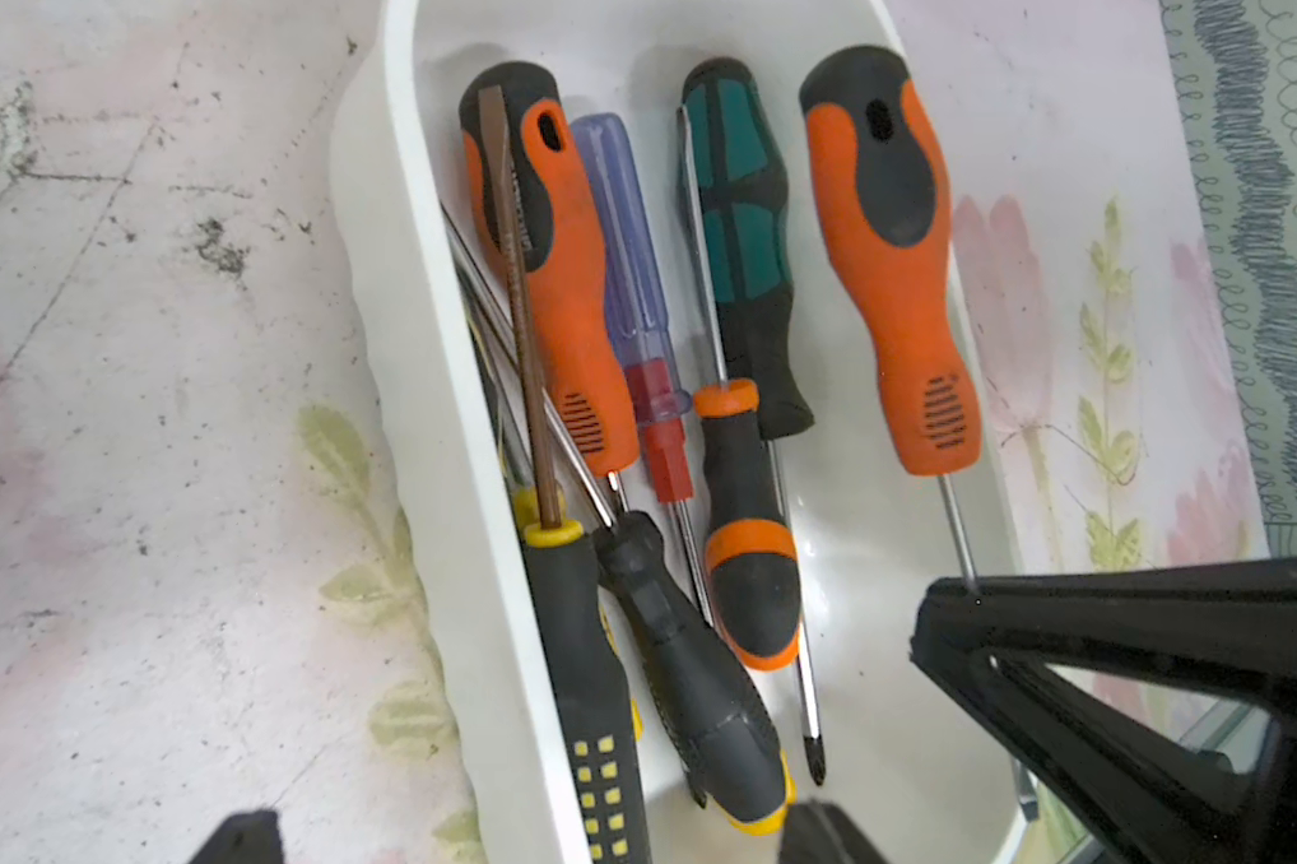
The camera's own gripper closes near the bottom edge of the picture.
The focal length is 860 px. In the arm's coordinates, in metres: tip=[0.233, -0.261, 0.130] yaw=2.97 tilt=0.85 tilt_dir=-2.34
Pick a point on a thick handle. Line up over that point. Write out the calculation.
Thick handle: at (874, 145)
Spot straight below the gripper: (252, 713)
Error right in the picture ~ 0.088 m
Error up in the picture ~ 0.107 m
Picture right, in the arm's axes = (cos(yaw), sin(yaw)) = (cos(2.97), sin(2.97)) = (-0.985, 0.171)
Picture up, in the arm's axes = (-sin(yaw), cos(yaw)) = (-0.171, -0.985)
Move = error right * picture right + error up * picture up = 0.088 * (-0.985, 0.171) + 0.107 * (-0.171, -0.985) = (-0.105, -0.090) m
Target = tip + move = (0.233, -0.261) + (-0.105, -0.090) = (0.128, -0.351) m
Distance to move = sqrt((-0.105)**2 + (-0.090)**2) = 0.138 m
Lined up before moving (within 0.02 m)? 0.138 >= 0.02, so no
